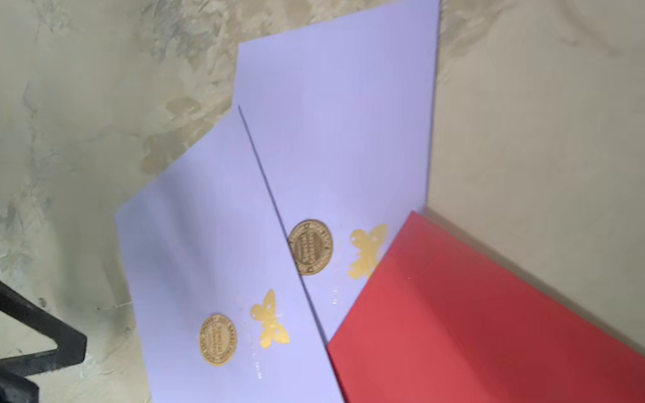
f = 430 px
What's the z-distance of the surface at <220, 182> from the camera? ~23.9 centimetres.
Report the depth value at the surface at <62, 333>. ~20.6 centimetres.
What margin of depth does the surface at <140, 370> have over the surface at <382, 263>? ~4.4 centimetres.
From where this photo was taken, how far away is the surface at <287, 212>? ~21.5 centimetres.
